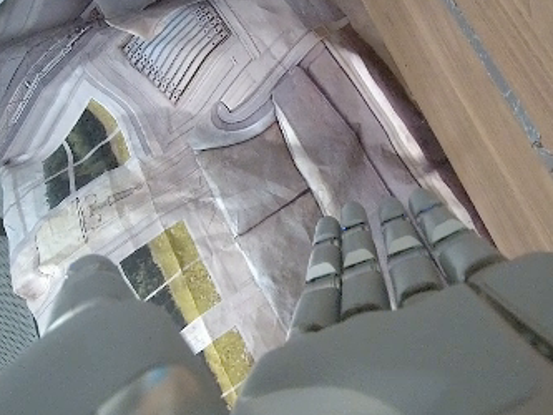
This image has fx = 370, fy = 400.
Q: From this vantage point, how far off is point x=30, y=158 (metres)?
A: 0.863 m
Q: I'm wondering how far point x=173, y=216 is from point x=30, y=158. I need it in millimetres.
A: 417 mm
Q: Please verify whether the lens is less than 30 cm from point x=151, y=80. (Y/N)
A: N
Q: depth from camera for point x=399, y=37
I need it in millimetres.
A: 525 mm
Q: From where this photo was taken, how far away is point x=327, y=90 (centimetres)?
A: 64.2 cm
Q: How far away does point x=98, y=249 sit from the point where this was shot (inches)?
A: 26.0 in
